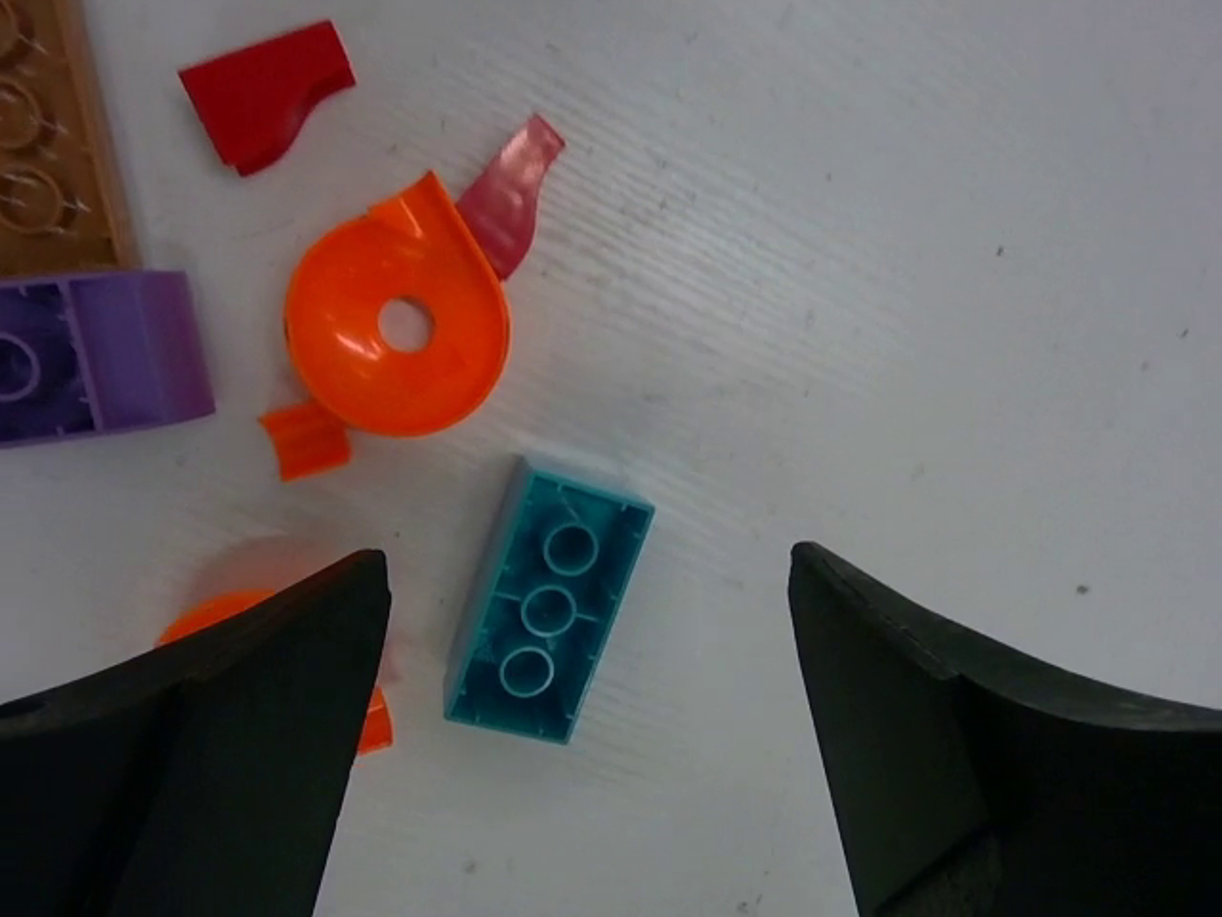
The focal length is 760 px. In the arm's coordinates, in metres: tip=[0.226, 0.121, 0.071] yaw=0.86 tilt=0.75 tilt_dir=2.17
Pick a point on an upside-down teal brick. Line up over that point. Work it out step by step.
Upside-down teal brick: at (548, 600)
Going straight down, the gripper lands at: (563, 526)
Offset right in the picture ≈ -0.002 m
Offset up in the picture ≈ -0.020 m
Picture right, in the arm's axes = (cos(yaw), sin(yaw)) = (cos(0.86), sin(0.86)) = (0.652, 0.758)
Picture up, in the arm's axes = (-sin(yaw), cos(yaw)) = (-0.758, 0.652)
Move = offset right × picture right + offset up × picture up = -0.002 × (0.652, 0.758) + (-0.020) × (-0.758, 0.652) = (0.014, -0.015) m
Goal = tip + move = (0.226, 0.121) + (0.014, -0.015) = (0.240, 0.106) m
Length of the move = √(0.014² + (-0.015)²) = 0.021 m
Lined up before moving (within 0.02 m)? 0.021 ≥ 0.02, so no
